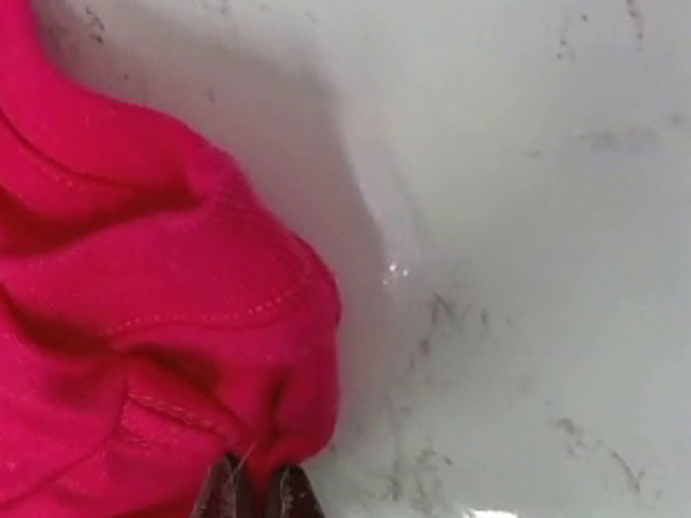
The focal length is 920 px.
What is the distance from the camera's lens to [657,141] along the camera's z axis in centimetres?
11.5

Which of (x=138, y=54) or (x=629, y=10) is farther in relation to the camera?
(x=138, y=54)

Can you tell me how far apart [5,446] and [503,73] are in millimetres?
105

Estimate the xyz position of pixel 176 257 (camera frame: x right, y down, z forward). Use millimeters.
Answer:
(-25, 0, 133)

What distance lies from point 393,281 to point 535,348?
0.022 meters

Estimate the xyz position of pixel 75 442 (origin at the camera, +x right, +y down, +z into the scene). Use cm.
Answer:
(-4.6, 3.1, 15.1)

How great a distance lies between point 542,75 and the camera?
0.382ft

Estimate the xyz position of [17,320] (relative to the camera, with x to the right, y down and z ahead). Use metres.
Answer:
(-0.054, 0.010, 0.146)

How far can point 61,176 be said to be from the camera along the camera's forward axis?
13.8cm

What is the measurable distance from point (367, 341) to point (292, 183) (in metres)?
0.026

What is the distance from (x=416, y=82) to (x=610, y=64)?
2.4cm

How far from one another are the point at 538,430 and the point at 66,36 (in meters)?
0.089

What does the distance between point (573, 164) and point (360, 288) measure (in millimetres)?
34

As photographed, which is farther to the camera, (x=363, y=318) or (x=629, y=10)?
(x=363, y=318)

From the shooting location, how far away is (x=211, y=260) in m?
0.131

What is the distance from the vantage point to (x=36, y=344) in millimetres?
145

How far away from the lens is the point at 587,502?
132 millimetres

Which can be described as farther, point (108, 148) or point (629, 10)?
point (108, 148)

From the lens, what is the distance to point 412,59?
121mm

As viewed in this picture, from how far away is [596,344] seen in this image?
12.5cm

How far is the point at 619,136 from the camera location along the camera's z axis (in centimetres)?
11.6
